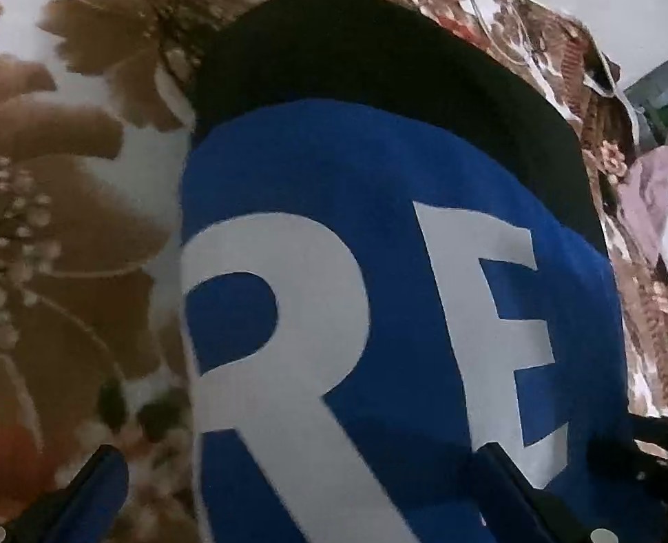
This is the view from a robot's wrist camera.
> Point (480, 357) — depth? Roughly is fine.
Around 13 cm
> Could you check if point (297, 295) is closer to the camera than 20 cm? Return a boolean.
True
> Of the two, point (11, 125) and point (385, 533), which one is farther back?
Point (11, 125)
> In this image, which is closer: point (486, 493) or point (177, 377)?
Point (486, 493)
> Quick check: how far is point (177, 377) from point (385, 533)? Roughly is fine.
Around 10 cm
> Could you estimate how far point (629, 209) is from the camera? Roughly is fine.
Around 72 cm
